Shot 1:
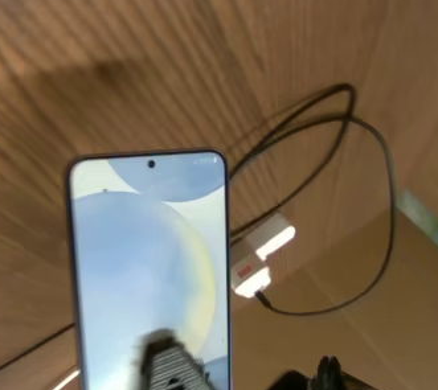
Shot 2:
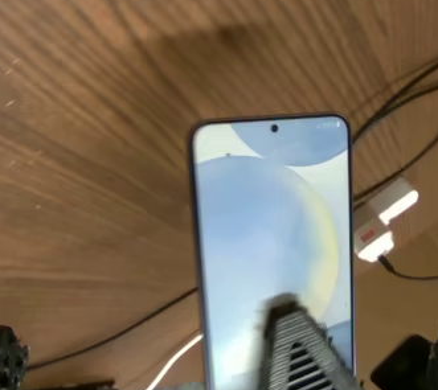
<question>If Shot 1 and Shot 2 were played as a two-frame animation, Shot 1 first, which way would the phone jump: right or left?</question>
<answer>right</answer>
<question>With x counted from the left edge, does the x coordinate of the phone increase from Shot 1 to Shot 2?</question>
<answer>yes</answer>
